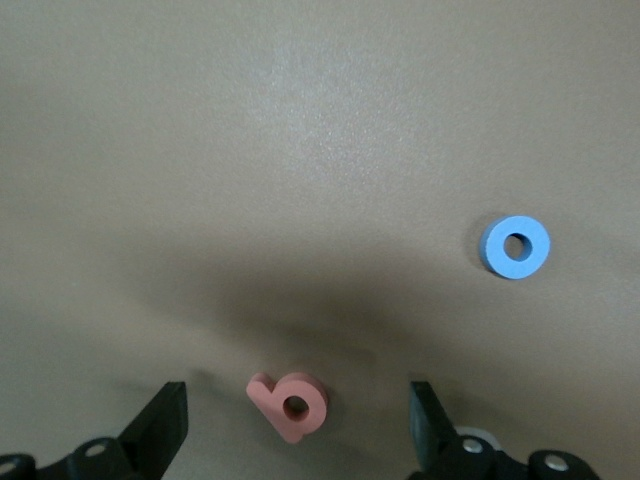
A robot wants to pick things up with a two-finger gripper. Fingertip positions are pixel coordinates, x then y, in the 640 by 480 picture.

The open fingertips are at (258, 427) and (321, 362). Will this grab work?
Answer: Yes

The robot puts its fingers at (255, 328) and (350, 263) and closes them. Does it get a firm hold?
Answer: No

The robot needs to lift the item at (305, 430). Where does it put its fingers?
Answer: [[247, 424], [336, 362]]

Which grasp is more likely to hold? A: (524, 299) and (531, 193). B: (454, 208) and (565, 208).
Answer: A

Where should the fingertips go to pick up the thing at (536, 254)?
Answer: [[491, 301], [529, 189]]

